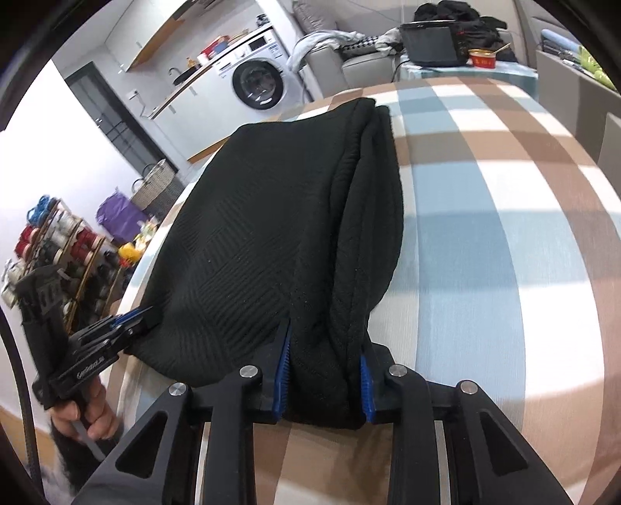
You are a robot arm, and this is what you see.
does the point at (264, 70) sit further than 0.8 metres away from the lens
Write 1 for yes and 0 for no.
1
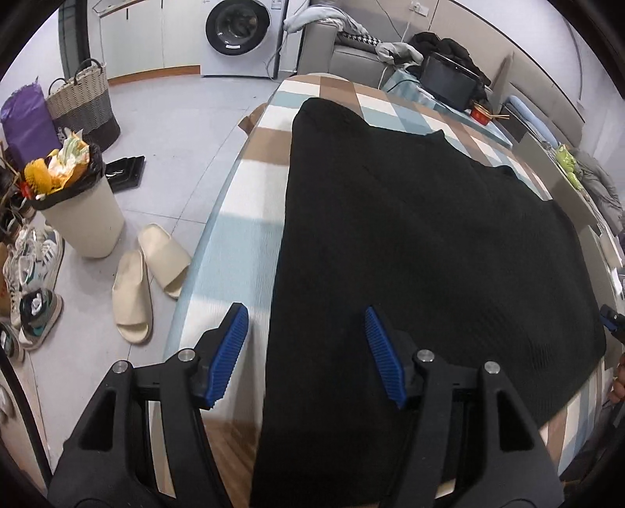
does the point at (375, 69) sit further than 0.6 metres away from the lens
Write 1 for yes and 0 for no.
1
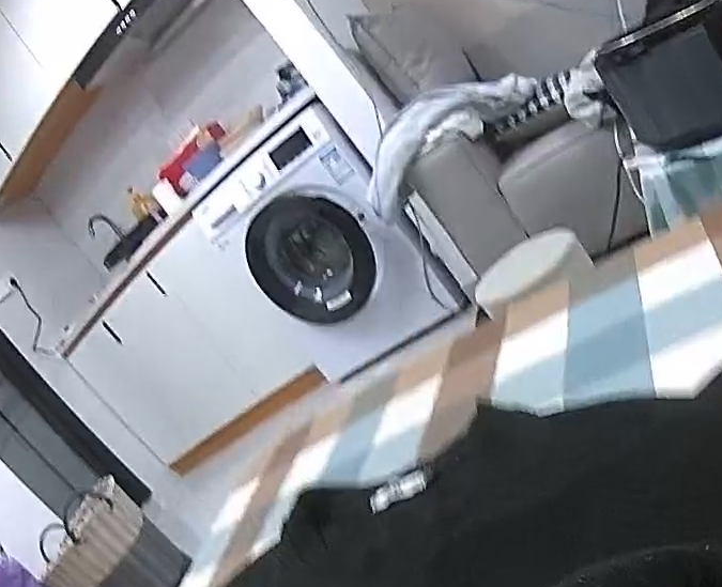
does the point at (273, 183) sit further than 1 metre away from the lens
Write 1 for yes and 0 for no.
1
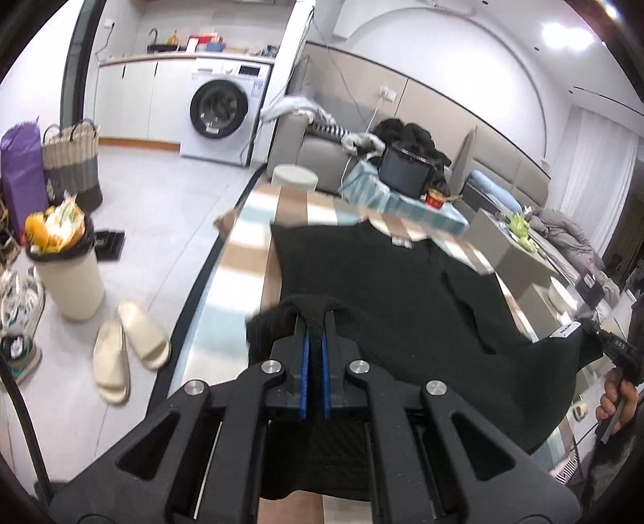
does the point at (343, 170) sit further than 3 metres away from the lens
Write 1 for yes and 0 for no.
0
